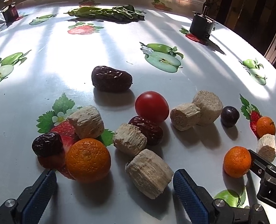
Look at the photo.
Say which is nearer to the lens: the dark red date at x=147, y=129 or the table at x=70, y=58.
The dark red date is closer.

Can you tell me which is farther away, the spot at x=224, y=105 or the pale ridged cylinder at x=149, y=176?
Probably the spot at x=224, y=105.

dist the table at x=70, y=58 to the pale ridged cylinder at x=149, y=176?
Around 19.3 centimeters, point to point.

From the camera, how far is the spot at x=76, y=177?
I'd say 9.3 centimeters.

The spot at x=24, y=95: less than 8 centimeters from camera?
Nope.

